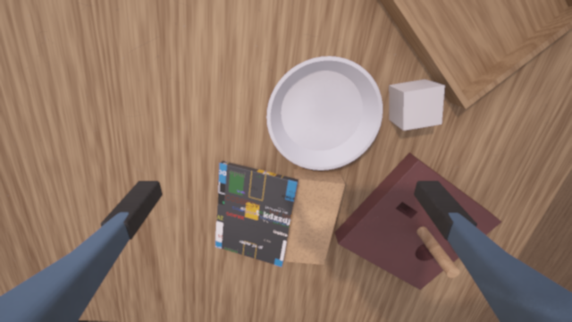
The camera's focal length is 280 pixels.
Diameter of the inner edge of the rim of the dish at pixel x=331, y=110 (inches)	4.2
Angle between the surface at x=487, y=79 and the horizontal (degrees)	89
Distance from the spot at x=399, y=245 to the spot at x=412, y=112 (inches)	6.8
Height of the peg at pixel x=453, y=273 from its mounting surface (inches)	2.6
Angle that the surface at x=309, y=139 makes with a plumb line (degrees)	90
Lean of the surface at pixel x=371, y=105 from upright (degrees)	31
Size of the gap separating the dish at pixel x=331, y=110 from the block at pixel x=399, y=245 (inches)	2.2
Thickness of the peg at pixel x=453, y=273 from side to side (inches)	0.5
